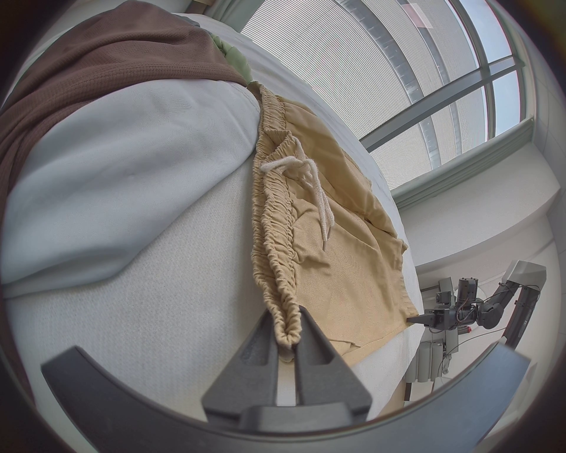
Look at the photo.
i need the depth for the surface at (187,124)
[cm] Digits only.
8.0
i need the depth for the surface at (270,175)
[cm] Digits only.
12.5
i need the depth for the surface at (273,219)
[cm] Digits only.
10.7
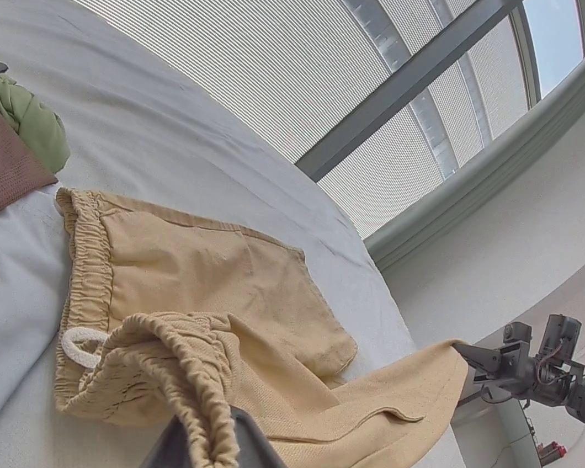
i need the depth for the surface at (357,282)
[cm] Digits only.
90.3
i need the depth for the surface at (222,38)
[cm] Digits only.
103.5
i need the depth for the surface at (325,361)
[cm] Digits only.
37.2
